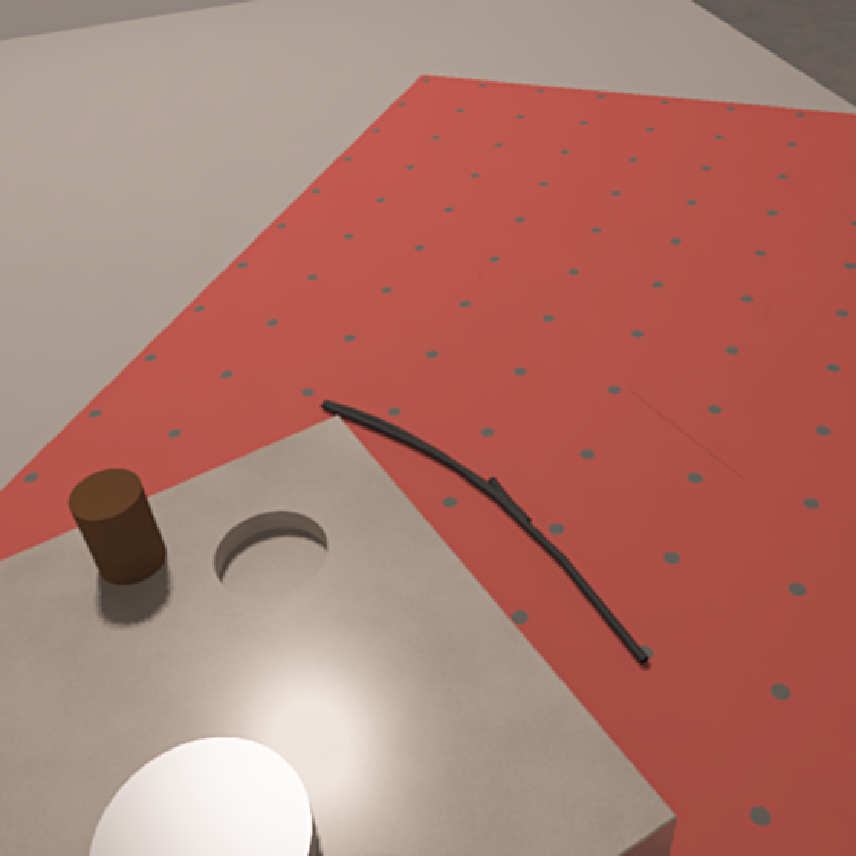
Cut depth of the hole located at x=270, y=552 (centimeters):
0.8
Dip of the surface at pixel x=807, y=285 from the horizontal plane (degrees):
0
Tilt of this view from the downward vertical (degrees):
48
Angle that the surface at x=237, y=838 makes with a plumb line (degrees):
90
